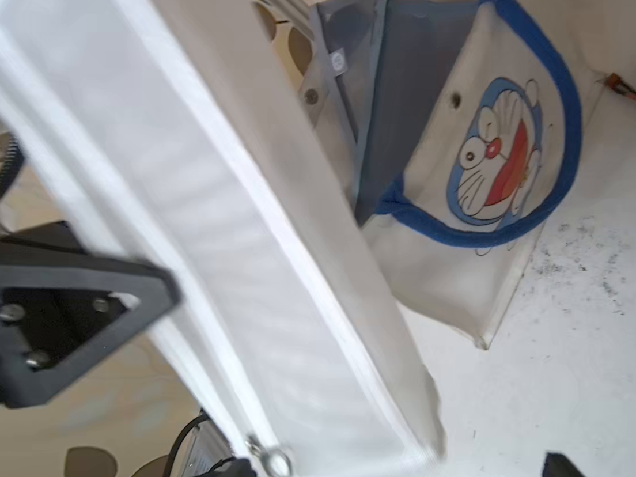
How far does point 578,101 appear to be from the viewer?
30.6 centimetres

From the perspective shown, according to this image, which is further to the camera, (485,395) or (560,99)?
(485,395)

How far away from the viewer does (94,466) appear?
30.89 inches

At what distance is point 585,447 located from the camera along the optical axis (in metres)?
0.301

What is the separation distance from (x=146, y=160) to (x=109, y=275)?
0.052 m

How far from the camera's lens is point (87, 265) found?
0.574ft

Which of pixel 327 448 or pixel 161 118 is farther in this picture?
pixel 327 448

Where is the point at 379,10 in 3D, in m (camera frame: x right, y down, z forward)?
(0.059, -0.191, 0.354)

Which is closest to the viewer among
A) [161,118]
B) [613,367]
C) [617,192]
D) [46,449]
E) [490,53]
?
[161,118]

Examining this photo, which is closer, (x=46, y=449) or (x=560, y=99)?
(x=560, y=99)

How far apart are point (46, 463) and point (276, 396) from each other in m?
0.763

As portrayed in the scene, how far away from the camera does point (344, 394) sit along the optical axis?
0.164 meters

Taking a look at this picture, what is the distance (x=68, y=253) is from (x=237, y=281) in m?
0.080

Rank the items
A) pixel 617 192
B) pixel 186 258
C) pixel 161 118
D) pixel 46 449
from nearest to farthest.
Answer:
pixel 161 118 < pixel 186 258 < pixel 617 192 < pixel 46 449

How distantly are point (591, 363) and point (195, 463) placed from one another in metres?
0.783

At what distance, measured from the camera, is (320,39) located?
40.4 cm

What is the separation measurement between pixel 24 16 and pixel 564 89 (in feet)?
1.125

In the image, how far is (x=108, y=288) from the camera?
0.176 m

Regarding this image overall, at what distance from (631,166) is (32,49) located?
1.446 feet

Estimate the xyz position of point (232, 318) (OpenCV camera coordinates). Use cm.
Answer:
(-3.5, 3.3, 17.9)

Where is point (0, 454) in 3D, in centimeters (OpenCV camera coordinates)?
(-49.1, 32.4, 70.7)

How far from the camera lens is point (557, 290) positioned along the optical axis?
1.178ft

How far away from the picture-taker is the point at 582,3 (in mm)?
426
